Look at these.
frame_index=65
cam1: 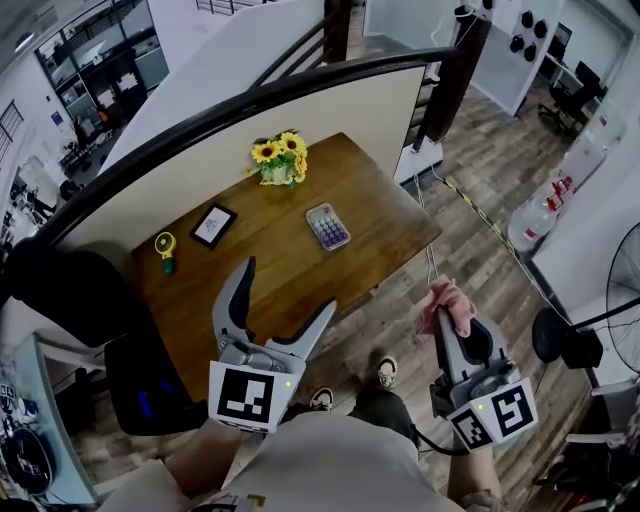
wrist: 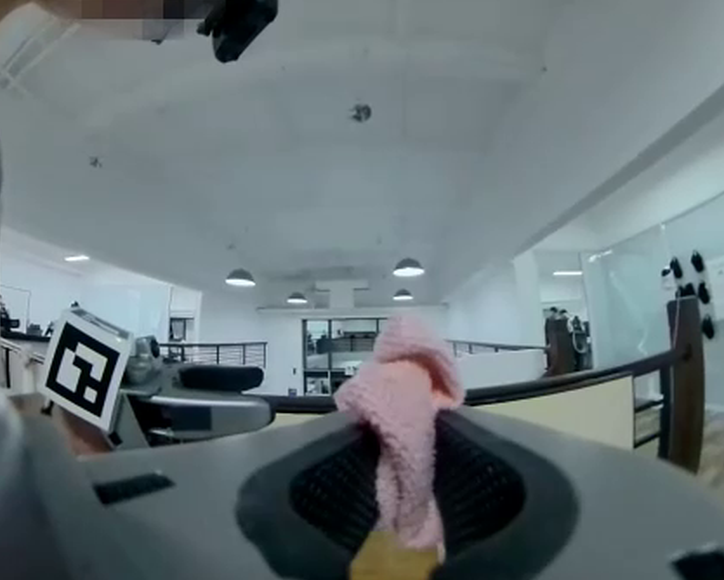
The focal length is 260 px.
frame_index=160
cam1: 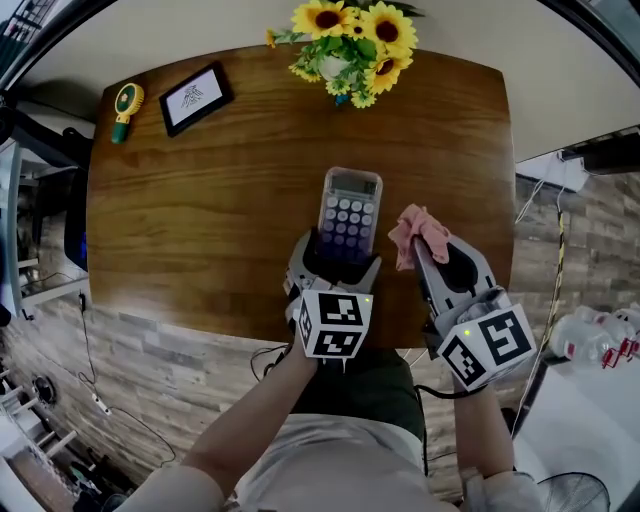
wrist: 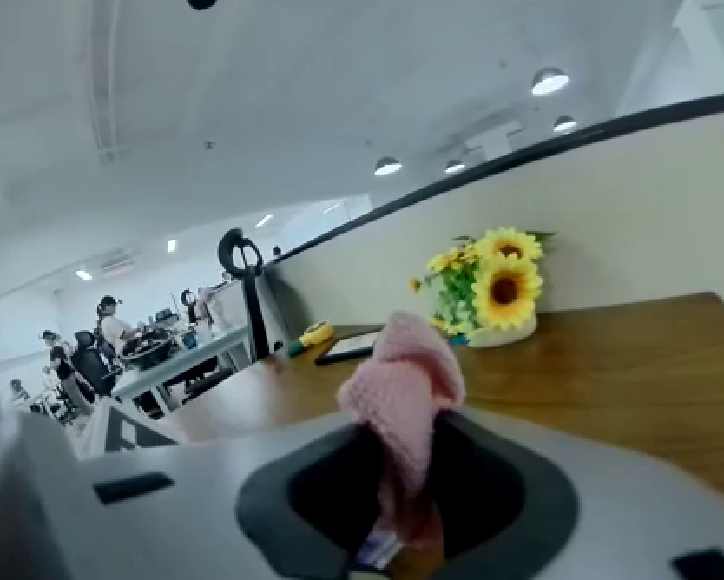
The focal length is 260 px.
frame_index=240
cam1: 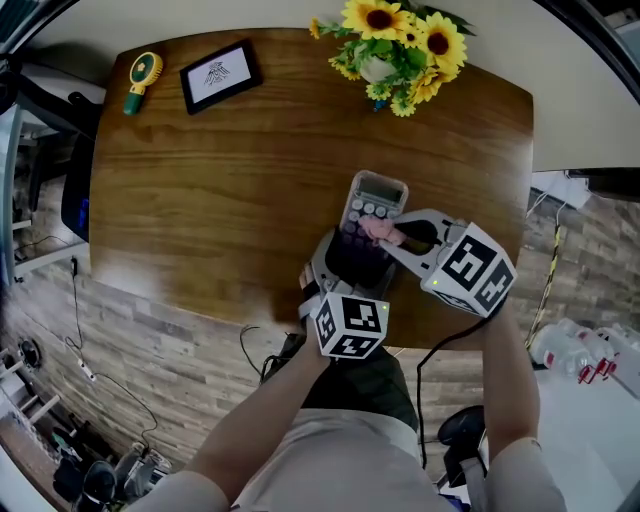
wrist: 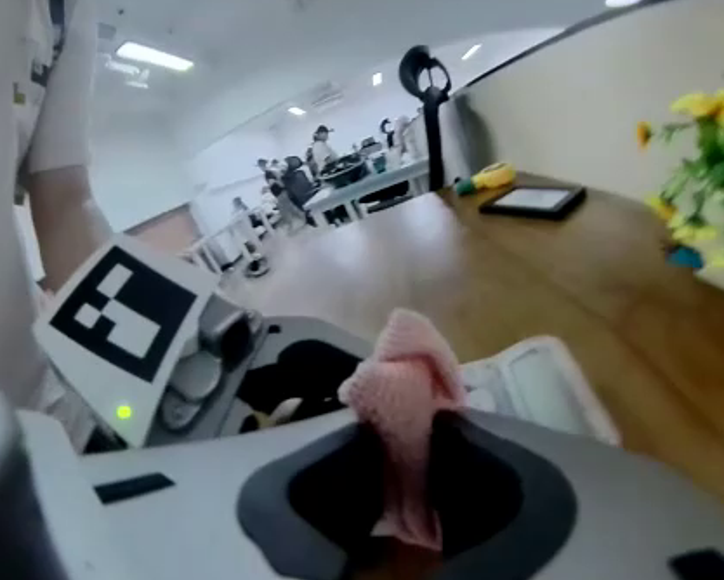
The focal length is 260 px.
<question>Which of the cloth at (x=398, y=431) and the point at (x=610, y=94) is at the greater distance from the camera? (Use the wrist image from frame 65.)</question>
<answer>the point at (x=610, y=94)</answer>
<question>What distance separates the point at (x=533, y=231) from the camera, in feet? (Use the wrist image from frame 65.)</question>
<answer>7.4 feet</answer>
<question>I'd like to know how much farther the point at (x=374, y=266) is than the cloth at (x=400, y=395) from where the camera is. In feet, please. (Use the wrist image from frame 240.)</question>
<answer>1.1 feet</answer>
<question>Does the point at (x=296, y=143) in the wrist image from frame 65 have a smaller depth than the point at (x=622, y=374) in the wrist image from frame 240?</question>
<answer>no</answer>
